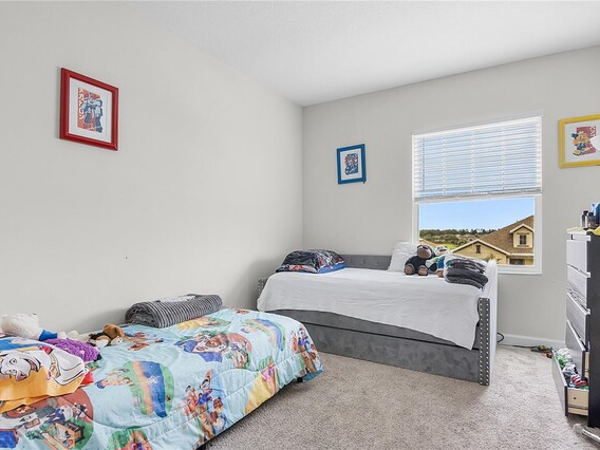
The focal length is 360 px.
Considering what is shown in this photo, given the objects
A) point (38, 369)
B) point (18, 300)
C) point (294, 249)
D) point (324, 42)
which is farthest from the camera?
point (294, 249)

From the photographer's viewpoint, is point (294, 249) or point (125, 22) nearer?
point (125, 22)

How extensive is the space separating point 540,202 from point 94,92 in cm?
354

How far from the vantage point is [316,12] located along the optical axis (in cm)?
244

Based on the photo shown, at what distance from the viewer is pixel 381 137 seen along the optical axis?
3848 mm

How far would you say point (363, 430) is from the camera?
6.03 ft

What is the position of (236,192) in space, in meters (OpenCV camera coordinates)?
(-0.60, -0.30, 3.36)

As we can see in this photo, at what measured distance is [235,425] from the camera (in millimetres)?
1923

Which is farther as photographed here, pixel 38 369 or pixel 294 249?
pixel 294 249

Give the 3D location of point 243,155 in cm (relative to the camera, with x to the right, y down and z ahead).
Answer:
(-54, -66, 344)

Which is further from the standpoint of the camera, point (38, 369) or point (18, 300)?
point (18, 300)

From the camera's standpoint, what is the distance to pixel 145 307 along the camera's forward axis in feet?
7.45

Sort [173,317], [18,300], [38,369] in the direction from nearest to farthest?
[38,369], [18,300], [173,317]

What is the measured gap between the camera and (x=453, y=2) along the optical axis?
7.66 feet

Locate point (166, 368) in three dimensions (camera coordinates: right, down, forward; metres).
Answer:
(-0.60, 0.64, 1.62)

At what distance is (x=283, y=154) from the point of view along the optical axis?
4.03 m

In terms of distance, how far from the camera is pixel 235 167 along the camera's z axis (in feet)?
11.0

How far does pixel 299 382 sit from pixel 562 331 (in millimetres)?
2307

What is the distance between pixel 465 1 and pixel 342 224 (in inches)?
93.4

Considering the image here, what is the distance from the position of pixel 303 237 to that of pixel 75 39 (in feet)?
9.46

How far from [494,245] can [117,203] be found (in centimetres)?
321

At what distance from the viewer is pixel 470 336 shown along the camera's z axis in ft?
7.77

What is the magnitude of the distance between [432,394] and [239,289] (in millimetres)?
1884
